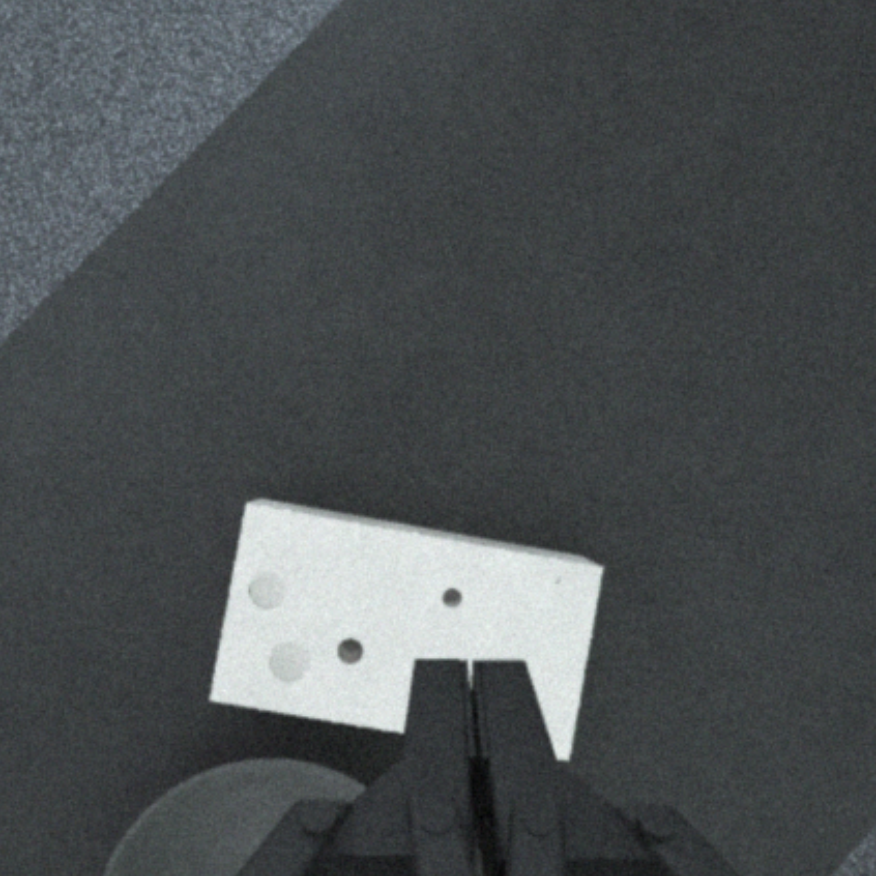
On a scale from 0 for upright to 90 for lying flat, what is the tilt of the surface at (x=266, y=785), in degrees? 52°
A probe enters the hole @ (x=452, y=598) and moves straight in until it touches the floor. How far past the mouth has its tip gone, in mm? 15 millimeters
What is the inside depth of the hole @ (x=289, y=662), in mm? 5 millimeters
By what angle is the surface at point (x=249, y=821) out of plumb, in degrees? 87°
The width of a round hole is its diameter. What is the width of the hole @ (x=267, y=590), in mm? 19 millimeters
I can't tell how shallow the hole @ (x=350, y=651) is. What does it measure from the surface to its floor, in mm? 26 millimeters
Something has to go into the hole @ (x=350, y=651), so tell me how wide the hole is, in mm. 13 millimeters
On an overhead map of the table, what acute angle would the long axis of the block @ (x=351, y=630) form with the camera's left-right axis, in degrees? 10°
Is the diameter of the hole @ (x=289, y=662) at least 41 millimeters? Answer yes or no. no
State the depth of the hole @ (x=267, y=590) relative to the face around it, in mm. 4 millimeters
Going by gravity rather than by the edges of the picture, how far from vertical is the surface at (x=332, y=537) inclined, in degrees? 90°
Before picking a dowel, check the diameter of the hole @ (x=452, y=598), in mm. 10 millimeters
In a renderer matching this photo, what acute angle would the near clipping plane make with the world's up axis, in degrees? 85°
